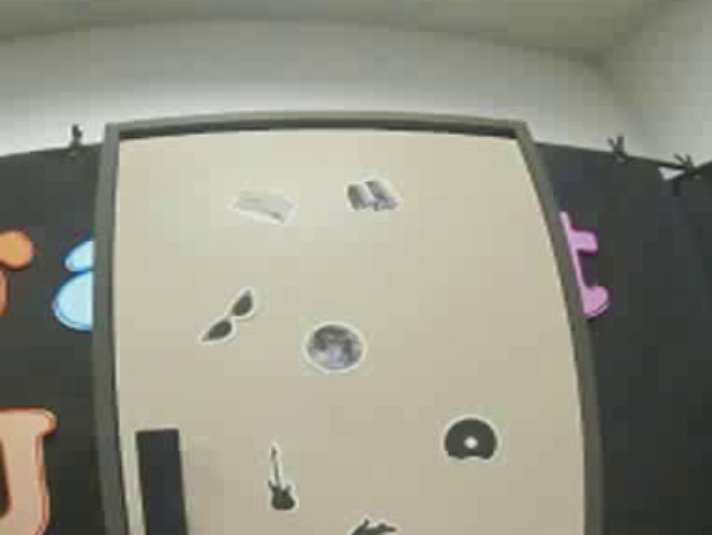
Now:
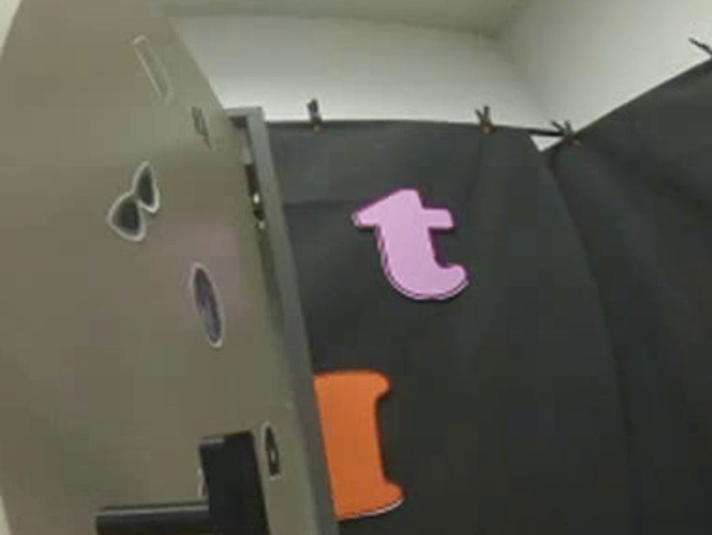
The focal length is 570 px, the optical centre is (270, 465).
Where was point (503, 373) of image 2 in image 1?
[637, 391]
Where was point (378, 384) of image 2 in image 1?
hidden
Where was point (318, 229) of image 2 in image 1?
hidden
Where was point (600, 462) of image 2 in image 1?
[709, 479]
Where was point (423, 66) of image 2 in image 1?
[553, 90]
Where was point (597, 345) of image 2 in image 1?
[711, 370]
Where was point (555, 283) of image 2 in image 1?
[680, 311]
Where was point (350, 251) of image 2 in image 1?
hidden
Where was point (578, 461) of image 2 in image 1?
[692, 476]
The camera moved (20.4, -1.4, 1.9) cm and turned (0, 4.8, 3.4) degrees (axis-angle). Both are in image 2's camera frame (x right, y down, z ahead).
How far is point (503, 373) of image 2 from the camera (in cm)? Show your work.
In image 1: (637, 391)
Lens distortion: too large to triangulate
Depth ≈ 95.8 cm
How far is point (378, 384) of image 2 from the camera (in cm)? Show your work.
In image 1: hidden, so can't triangulate
Depth ≈ 96.7 cm
